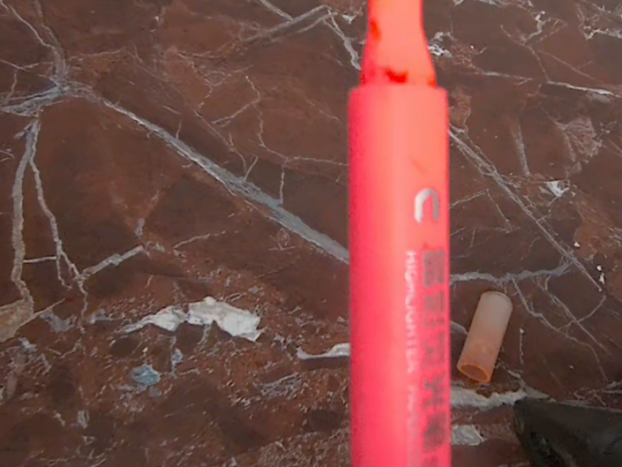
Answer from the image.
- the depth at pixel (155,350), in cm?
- Depth: 26.4 centimeters.
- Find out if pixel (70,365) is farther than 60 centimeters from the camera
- No.
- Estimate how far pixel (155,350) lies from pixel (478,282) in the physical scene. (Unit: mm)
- About 148 millimeters apart.
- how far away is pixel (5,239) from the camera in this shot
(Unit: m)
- Pixel (5,239) sits about 0.284 meters away.
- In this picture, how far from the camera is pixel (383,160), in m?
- Roughly 0.078 meters from the viewpoint.
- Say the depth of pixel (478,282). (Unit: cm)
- The depth is 28.3 centimeters.
